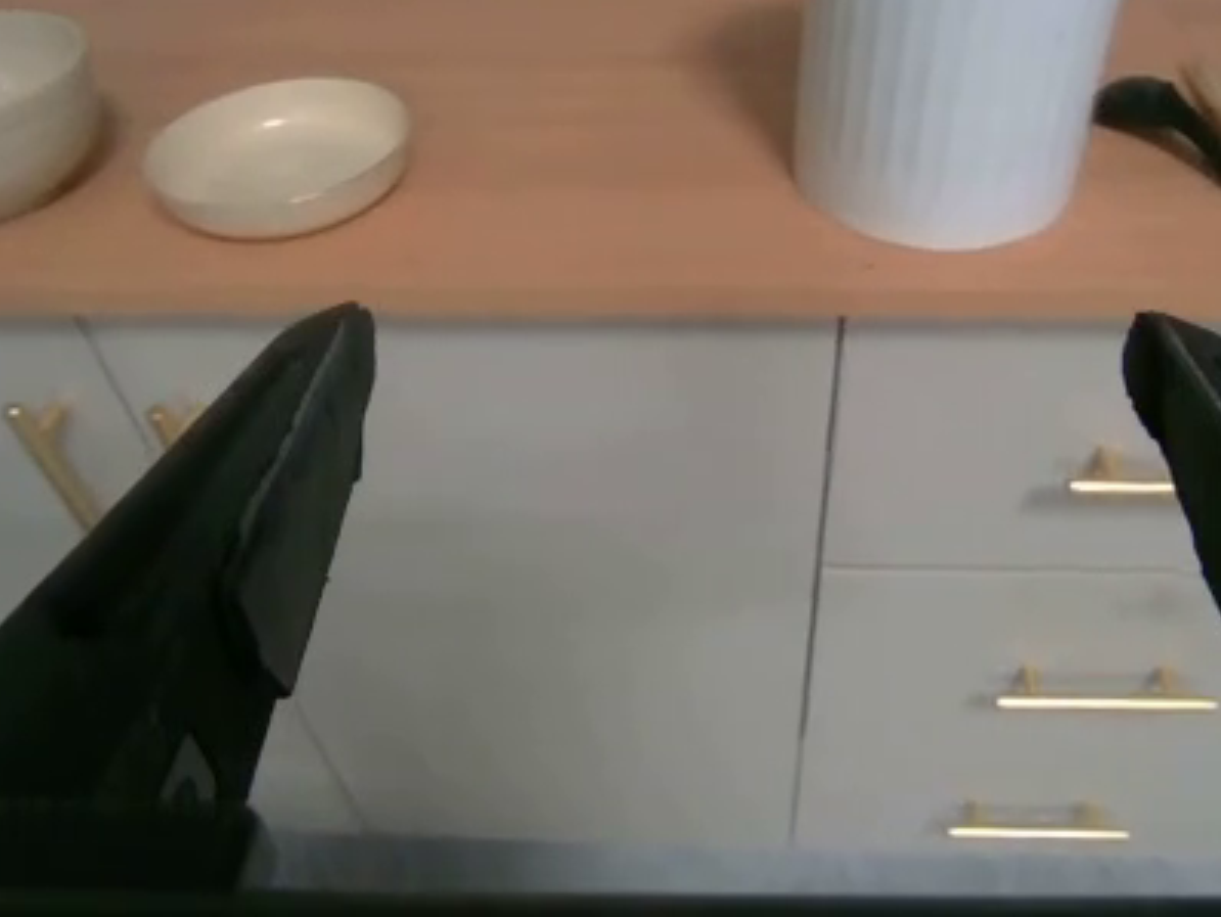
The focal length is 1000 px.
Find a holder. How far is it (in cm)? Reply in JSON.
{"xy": [974, 13], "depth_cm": 38.3}
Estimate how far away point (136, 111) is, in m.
0.595
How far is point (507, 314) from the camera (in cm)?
46.3
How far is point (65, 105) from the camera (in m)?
0.500
